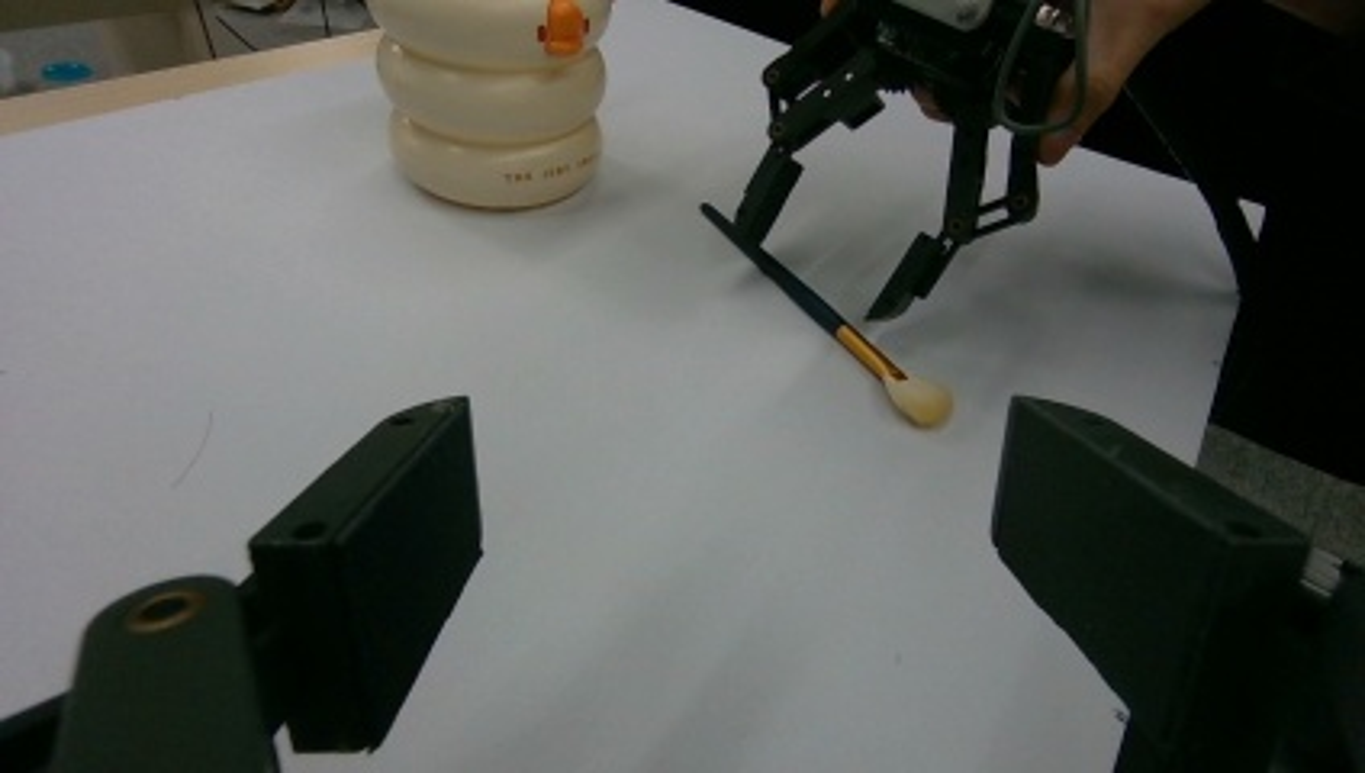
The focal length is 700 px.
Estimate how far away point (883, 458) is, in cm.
24.9
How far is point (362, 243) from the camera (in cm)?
30.3
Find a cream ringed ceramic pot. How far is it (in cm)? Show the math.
Pixel: (490, 98)
Opposite edges: (391, 104), (600, 104)
Apparent size = 600 - 391 = 209 px
Actual size ≈ 9.2 cm
Depth = focal length * actual size / apparent size = 700 * 9.2 / 209 = 30.8 cm
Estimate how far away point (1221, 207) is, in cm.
33.2
